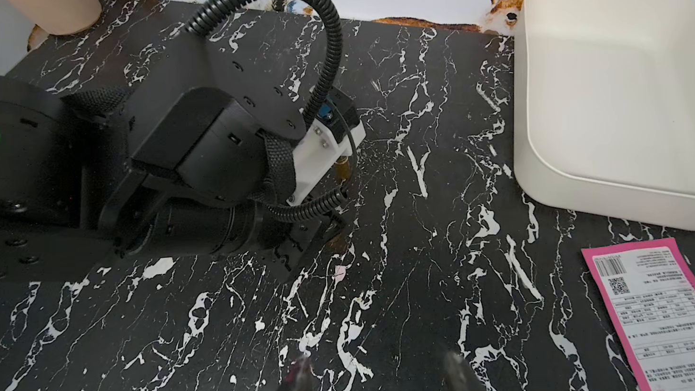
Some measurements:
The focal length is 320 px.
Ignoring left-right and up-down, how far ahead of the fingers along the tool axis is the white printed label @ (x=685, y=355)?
6.1 in
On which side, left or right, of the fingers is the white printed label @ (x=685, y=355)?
Right
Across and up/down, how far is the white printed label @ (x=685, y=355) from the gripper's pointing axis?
Right 11.8 in / down 7.4 in
